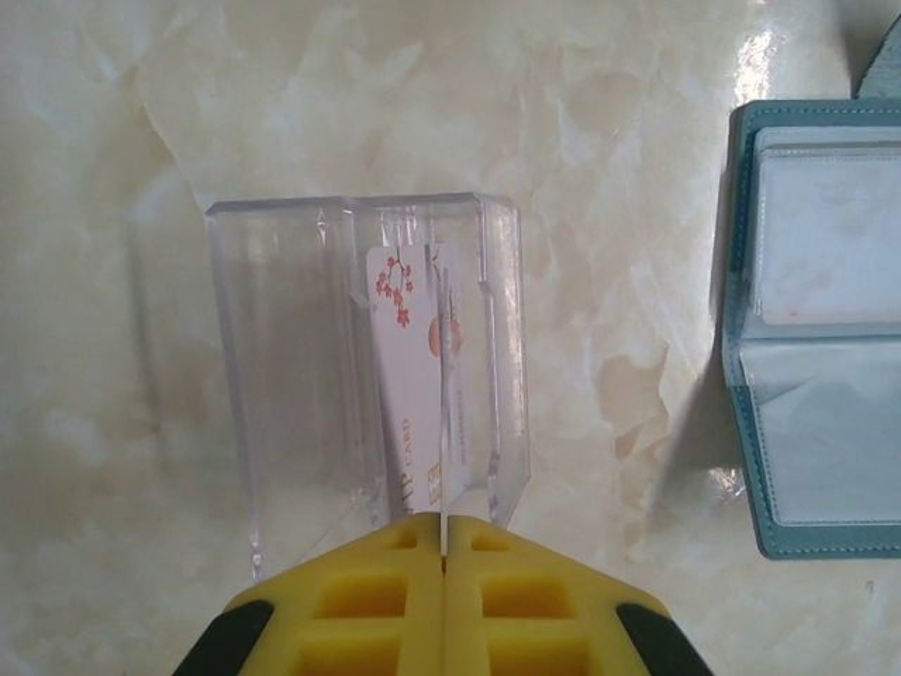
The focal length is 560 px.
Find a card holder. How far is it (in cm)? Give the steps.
Location: (817, 338)
Edge pixels: (811, 102), (811, 556)
Size in the image = 556 - 102 = 454 px
Actual size ≈ 15.0 cm
Depth = focal length · actual size / size in the image = 560 · 15.0 / 454 = 18.5 cm
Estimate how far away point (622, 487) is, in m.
0.211
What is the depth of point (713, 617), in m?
0.222
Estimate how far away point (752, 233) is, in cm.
18.7
